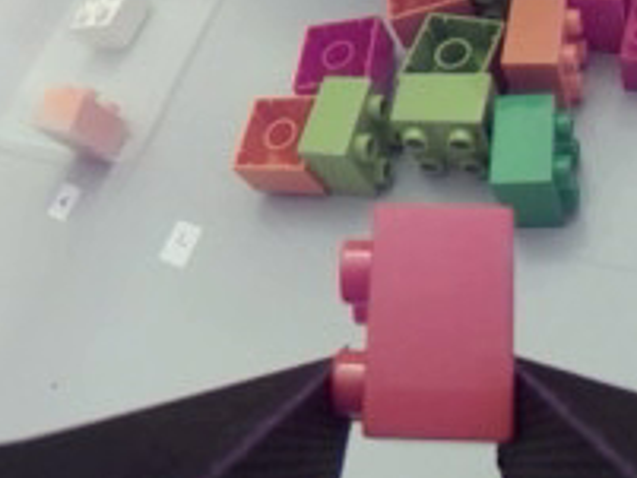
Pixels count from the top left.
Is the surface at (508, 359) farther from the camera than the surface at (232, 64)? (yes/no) no
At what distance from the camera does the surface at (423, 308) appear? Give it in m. 0.095
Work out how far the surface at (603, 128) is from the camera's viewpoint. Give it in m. 0.230
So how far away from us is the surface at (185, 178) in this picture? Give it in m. 0.306
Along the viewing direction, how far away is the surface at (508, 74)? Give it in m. 0.225
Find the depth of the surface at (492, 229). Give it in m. 0.095
